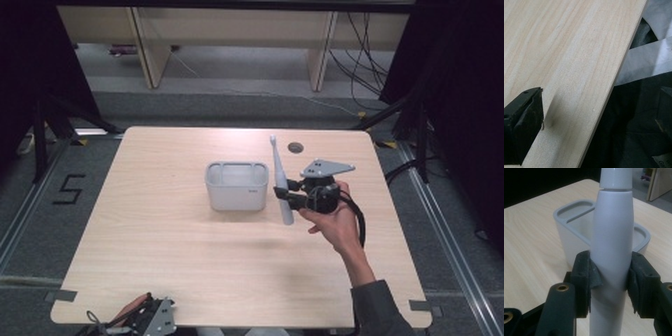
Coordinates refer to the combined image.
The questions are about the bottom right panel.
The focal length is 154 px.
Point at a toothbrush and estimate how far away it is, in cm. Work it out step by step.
Location: (612, 238)
Edge pixels: (590, 251), (631, 254)
Size in the image = sqrt((631 - 590)^2 + (254 - 251)^2) = 41 px
Actual size: about 2.3 cm
Distance = focal length * actual size / size in the image = 154 * 2.3 / 41 = 8.6 cm
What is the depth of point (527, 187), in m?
0.828
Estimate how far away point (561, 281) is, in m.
0.291
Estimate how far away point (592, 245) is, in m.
0.089
